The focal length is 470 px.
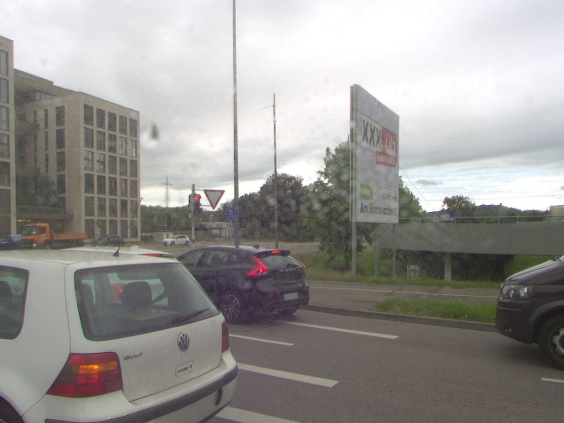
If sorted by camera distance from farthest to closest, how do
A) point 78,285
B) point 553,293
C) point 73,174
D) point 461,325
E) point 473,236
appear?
point 73,174
point 473,236
point 461,325
point 553,293
point 78,285

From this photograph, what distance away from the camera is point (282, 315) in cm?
978

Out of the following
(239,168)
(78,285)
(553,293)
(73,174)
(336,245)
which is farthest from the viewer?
(73,174)

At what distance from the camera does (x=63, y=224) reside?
7260 centimetres

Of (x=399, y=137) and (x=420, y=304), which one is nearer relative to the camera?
(x=420, y=304)

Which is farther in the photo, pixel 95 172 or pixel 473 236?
pixel 95 172

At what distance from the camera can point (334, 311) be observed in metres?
10.2

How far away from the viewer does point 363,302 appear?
35.7 ft

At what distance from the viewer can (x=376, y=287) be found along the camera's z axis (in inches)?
527

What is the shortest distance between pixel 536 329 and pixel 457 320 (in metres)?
2.93

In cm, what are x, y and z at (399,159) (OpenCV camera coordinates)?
(469, -199, 1977)

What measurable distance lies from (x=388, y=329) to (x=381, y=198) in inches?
377

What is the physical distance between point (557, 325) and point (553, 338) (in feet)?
0.51

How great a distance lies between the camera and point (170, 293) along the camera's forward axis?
3568 millimetres

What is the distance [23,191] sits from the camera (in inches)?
2640

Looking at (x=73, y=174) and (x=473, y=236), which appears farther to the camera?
(x=73, y=174)

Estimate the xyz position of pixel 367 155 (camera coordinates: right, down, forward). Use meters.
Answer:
(2.85, -1.80, 16.32)

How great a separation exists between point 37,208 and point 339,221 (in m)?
53.0

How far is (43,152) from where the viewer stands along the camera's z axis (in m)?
74.8

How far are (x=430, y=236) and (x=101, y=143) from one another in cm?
6537

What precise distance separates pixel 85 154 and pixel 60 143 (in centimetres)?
601

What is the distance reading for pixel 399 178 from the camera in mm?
19719

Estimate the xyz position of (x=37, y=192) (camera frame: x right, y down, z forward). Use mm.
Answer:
(-37359, -2913, 68401)
